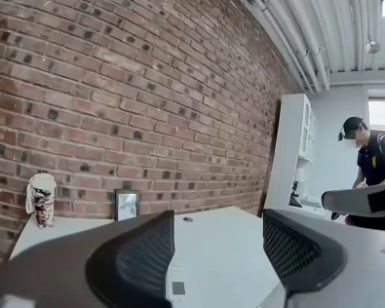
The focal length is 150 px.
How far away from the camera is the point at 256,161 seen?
128.0 centimetres

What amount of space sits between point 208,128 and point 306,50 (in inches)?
65.39

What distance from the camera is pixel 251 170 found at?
1257 mm

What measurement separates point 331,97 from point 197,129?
2.522 m

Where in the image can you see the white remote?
[178, 286]

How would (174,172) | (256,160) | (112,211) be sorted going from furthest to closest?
(256,160) > (174,172) > (112,211)

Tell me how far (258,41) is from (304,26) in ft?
1.694

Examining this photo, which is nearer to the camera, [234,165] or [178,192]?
[178,192]

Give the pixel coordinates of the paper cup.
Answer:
(42, 200)

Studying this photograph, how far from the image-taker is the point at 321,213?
0.982m

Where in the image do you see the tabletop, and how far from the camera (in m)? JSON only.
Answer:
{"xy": [217, 237], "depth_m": 0.655}

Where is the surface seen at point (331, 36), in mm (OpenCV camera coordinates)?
(1716, -1506, 1021)

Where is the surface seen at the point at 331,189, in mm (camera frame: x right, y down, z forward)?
(2058, 591, 1615)

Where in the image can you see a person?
[375, 165]

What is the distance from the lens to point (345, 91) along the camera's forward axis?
150.2 centimetres

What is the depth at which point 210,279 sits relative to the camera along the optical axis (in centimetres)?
39.4

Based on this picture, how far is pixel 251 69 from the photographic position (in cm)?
106.5

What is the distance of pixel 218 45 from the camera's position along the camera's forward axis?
83.0 cm

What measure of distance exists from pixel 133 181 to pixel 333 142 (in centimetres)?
263.1

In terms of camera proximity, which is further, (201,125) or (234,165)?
(234,165)

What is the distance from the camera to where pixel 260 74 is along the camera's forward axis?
1.150m
